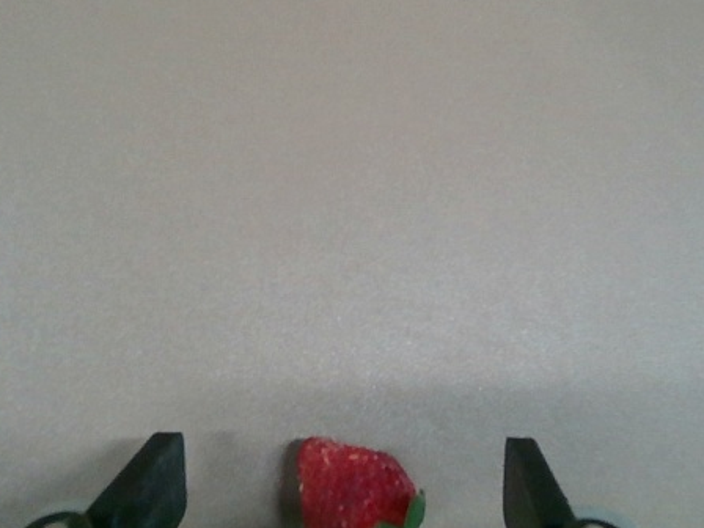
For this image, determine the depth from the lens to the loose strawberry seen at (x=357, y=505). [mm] 154 mm
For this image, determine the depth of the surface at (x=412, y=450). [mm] 182 mm
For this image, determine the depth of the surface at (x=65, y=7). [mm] 180 mm
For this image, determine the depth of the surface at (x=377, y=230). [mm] 194 mm
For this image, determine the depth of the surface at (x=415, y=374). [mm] 187 mm
